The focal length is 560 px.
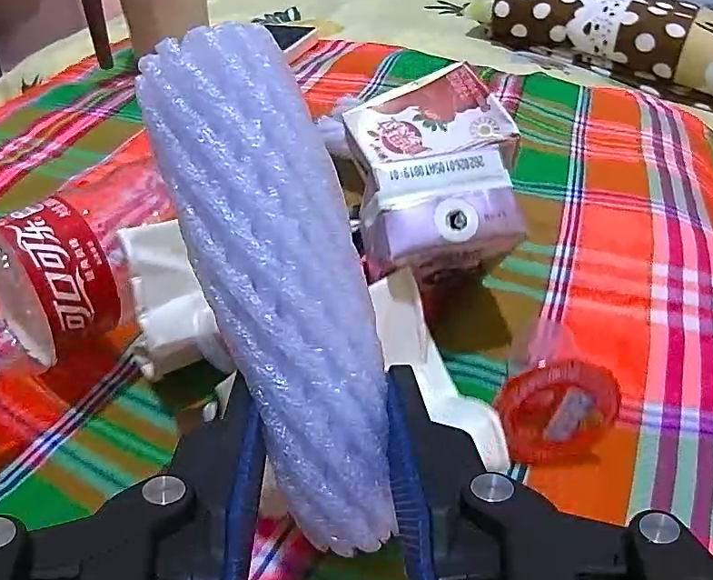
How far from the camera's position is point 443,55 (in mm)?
702

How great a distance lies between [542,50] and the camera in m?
0.707

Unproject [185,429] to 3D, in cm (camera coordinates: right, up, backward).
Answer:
(-6.4, -5.4, -20.2)

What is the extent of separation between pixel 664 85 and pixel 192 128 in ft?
2.389

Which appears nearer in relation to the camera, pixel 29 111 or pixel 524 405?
pixel 524 405

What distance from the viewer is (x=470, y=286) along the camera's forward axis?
25.2 centimetres

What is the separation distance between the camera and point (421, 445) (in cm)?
9.2

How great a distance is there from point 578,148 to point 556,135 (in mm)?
21

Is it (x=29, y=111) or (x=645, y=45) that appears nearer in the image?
(x=29, y=111)

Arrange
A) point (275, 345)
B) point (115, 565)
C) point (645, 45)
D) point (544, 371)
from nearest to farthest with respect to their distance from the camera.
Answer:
1. point (115, 565)
2. point (275, 345)
3. point (544, 371)
4. point (645, 45)

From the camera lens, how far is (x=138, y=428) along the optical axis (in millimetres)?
201

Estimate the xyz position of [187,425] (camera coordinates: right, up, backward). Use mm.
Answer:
(-64, -52, -203)

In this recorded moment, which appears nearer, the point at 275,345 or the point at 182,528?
the point at 182,528

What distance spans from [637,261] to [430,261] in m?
0.133

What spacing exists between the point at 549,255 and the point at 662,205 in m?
0.090

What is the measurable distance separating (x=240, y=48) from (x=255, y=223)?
0.036 metres

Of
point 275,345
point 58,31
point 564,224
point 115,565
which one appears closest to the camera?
point 115,565

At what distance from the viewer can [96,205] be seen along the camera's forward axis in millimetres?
195

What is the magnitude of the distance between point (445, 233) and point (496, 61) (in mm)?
603

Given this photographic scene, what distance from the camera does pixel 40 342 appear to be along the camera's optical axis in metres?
0.170

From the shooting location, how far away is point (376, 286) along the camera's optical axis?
190 millimetres

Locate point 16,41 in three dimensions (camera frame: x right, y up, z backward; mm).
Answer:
(-760, 551, -999)

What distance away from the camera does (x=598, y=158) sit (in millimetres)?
331
